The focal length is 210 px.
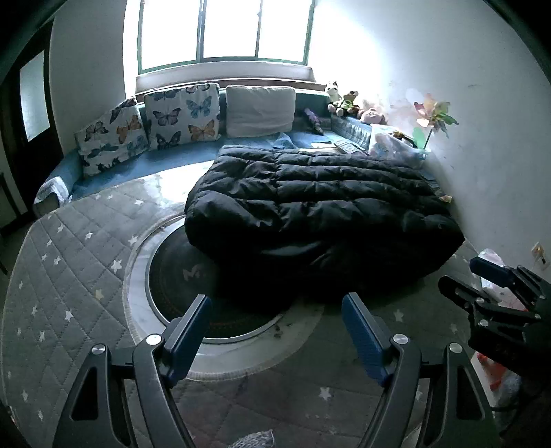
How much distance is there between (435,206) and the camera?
30.3 centimetres

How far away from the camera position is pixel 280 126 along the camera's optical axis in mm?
1730

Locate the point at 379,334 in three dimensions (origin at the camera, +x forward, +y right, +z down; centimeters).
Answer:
(7.5, 4.4, 4.1)

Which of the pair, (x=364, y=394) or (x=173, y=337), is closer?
(x=173, y=337)

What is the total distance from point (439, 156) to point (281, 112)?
1392 mm

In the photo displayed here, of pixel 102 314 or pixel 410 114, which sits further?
pixel 410 114

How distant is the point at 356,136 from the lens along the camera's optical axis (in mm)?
1663

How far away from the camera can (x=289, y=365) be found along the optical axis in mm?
228

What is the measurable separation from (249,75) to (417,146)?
2060 mm

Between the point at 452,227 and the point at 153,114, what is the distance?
2.00 m

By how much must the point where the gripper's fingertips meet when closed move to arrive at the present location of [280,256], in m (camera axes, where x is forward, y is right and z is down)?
(0.120, 0.007, -0.013)

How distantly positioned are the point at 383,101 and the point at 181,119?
5.910 ft

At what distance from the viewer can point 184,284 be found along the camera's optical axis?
302 millimetres

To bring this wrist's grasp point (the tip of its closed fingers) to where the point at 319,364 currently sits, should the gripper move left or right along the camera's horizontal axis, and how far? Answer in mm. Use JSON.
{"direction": "right", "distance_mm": 57}

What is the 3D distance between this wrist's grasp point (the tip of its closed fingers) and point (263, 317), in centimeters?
15.9

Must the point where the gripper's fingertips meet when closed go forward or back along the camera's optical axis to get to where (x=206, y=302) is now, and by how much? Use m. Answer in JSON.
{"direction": "back", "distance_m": 0.025}

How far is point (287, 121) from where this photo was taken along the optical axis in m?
1.74

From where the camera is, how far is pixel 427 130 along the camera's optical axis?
106.3 cm

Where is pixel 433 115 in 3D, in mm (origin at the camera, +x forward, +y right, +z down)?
(786, 896, -692)

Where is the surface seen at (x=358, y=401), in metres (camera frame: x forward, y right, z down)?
(0.190, 0.104, 0.204)

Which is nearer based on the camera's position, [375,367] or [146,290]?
[375,367]

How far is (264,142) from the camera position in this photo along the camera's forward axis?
157.5cm

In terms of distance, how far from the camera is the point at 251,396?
0.649 feet

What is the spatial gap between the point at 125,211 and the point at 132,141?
4.978 feet

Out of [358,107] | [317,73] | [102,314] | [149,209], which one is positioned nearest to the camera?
[102,314]

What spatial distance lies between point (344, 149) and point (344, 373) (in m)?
0.65

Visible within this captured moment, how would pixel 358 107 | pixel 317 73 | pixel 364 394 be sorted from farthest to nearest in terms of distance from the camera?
1. pixel 317 73
2. pixel 358 107
3. pixel 364 394
